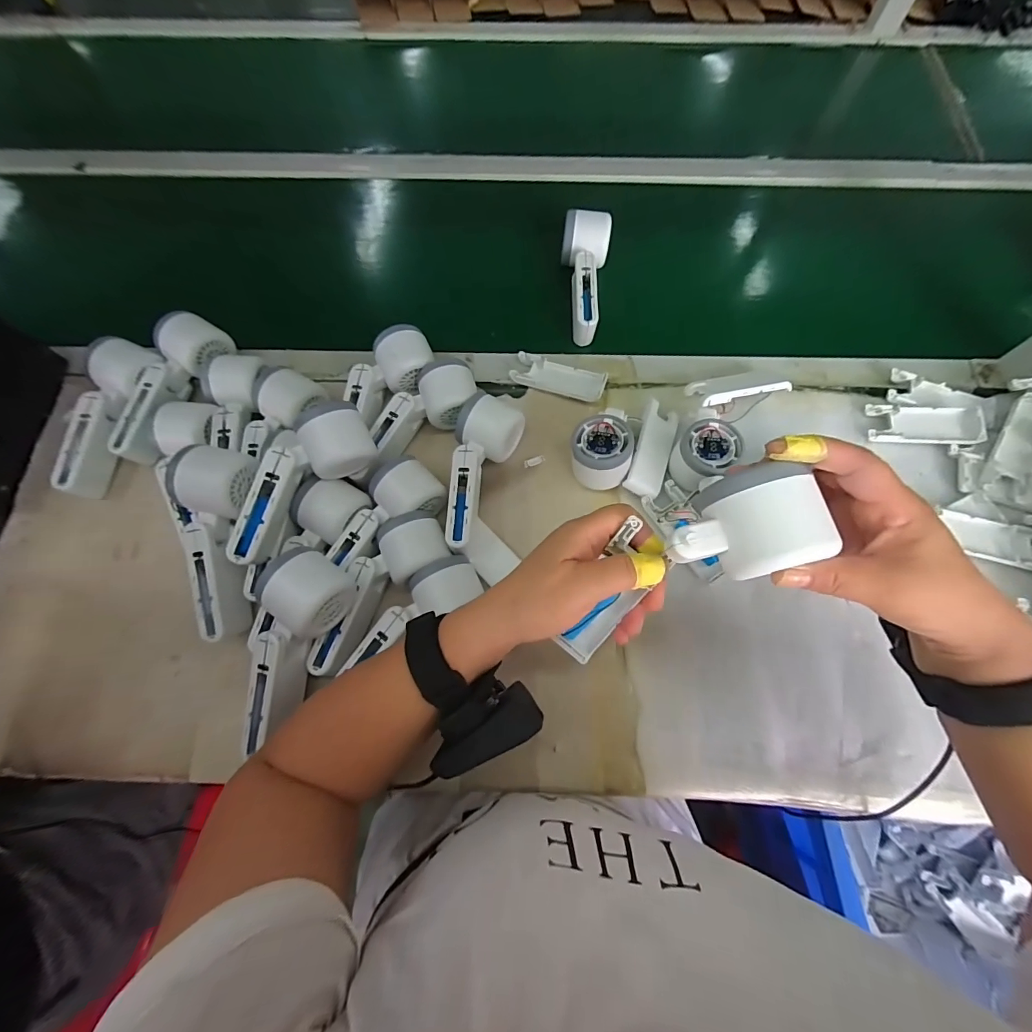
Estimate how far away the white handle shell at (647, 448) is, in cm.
46.4
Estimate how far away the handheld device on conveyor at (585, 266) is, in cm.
52.8
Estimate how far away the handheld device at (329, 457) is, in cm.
40.0
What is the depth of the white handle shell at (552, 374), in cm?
50.7
